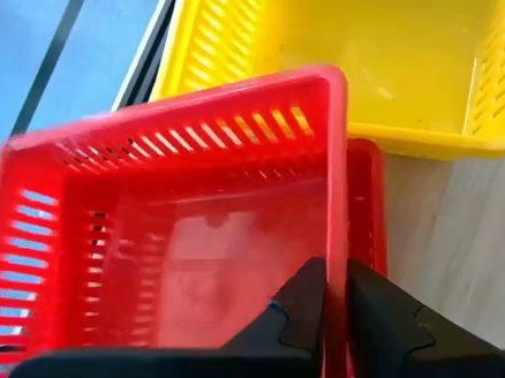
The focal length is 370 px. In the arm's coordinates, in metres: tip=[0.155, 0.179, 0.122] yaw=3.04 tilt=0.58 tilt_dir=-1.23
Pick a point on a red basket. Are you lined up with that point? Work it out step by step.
Red basket: at (179, 190)
Spot straight below the gripper: (379, 275)
Gap right in the image ≈ -0.087 m
Gap up in the image ≈ 0.040 m
Image right, in the arm's axes = (cos(yaw), sin(yaw)) = (cos(3.04), sin(3.04)) = (-0.995, 0.101)
Image up, in the arm's axes = (-sin(yaw), cos(yaw)) = (-0.101, -0.995)
Move = gap right × image right + gap up × image up = -0.087 × (-0.995, 0.101) + 0.040 × (-0.101, -0.995) = (0.083, -0.049) m
Target = tip + move = (0.155, 0.179) + (0.083, -0.049) = (0.238, 0.130) m
Length of the move = √(0.083² + (-0.049)²) = 0.096 m
Lined up (within 0.02 m)? 0.096 ≥ 0.02, so no
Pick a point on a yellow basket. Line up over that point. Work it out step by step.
Yellow basket: at (437, 57)
Spot straight below the gripper: (379, 275)
Gap right in the image ≈ 0.042 m
Gap up in the image ≈ 0.139 m
Image right, in the arm's axes = (cos(yaw), sin(yaw)) = (cos(3.04), sin(3.04)) = (-0.995, 0.101)
Image up, in the arm's axes = (-sin(yaw), cos(yaw)) = (-0.101, -0.995)
Move = gap right × image right + gap up × image up = 0.042 × (-0.995, 0.101) + 0.139 × (-0.101, -0.995) = (-0.056, -0.134) m
Target = tip + move = (0.155, 0.179) + (-0.056, -0.134) = (0.099, 0.045) m
Length of the move = √((-0.056)² + (-0.134)²) = 0.145 m
Already lined up (within 0.02 m)? 0.145 ≥ 0.02, so no
